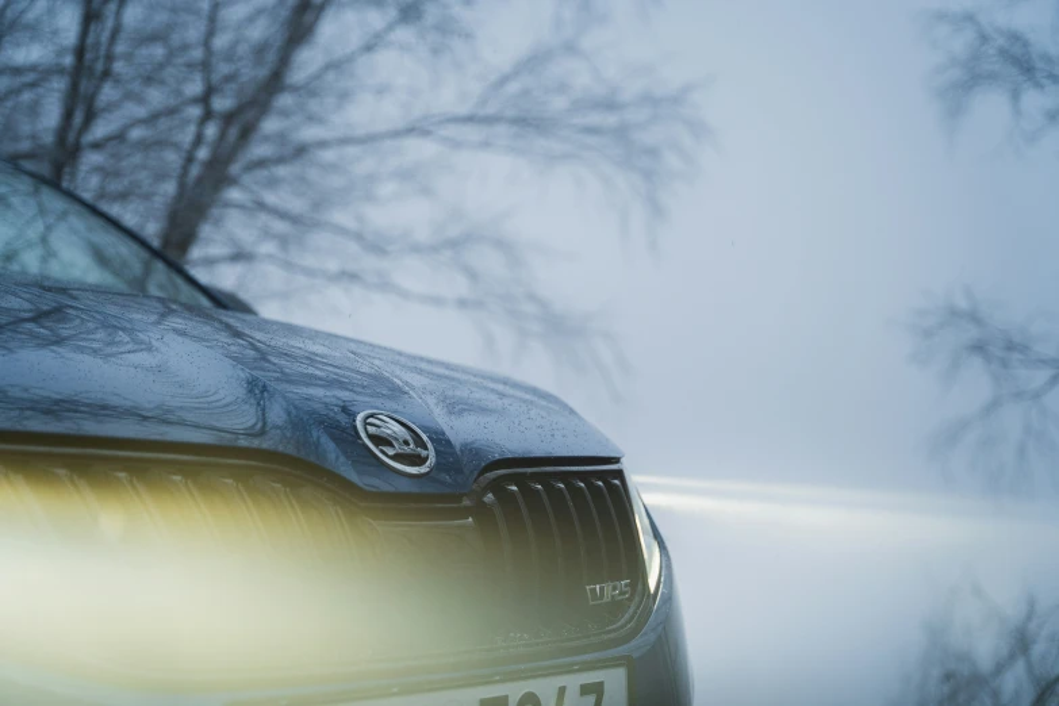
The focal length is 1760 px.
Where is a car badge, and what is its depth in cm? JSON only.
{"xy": [396, 442], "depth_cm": 186.2}
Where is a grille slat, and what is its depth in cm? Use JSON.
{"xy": [613, 526], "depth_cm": 205.9}
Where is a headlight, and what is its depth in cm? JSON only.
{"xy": [645, 536], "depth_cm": 217.4}
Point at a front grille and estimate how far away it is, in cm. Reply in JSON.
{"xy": [561, 552], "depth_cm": 195.6}
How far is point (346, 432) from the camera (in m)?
1.834
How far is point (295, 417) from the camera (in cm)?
182.2
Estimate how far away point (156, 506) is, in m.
1.665
